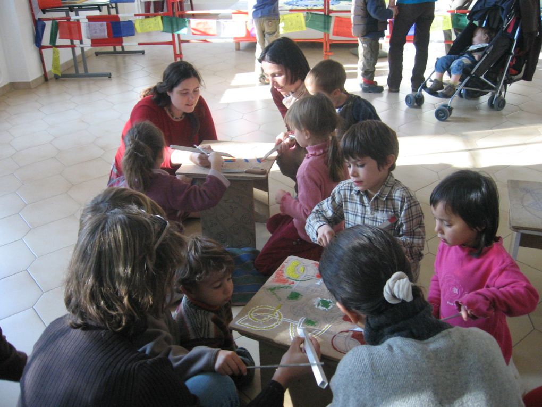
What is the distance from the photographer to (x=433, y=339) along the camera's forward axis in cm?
91

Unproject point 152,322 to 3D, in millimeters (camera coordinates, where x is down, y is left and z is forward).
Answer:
(317, 318, 1306)

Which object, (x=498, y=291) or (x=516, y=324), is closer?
(x=498, y=291)

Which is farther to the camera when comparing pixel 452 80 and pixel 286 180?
pixel 452 80

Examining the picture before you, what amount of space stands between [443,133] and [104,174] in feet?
8.65

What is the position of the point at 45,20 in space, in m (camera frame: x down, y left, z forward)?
(-1.97, 2.43, 5.24)

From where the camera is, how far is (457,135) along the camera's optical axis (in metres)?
3.89

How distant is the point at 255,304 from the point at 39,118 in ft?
12.3

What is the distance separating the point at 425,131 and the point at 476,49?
0.93m

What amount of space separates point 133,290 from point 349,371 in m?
0.49

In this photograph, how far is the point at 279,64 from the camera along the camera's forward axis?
8.51 feet

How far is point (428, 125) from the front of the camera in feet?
13.5

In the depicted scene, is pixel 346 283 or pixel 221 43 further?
pixel 221 43

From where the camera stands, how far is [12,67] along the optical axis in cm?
512

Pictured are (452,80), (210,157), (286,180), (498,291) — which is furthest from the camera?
(452,80)

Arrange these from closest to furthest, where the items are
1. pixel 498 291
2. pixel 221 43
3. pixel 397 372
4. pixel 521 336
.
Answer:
1. pixel 397 372
2. pixel 498 291
3. pixel 521 336
4. pixel 221 43

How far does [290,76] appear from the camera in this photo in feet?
8.64

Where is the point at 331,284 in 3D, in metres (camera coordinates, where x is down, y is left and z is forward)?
(0.18, -0.13, 1.06)

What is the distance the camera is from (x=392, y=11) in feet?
14.5

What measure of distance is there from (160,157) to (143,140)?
119mm

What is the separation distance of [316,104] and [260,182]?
0.94 metres

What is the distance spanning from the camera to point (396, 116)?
428 cm

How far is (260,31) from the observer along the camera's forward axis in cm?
482
